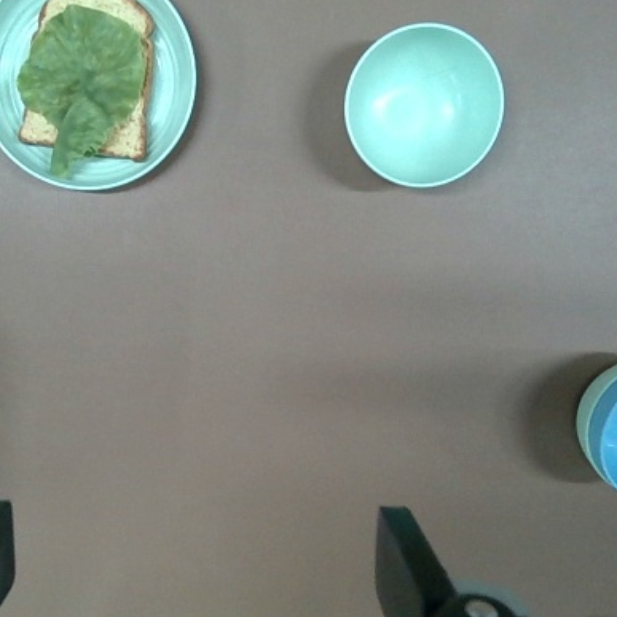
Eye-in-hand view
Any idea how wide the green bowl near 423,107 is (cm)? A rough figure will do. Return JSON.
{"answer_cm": 13}
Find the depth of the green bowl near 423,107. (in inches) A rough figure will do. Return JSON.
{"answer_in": 22}
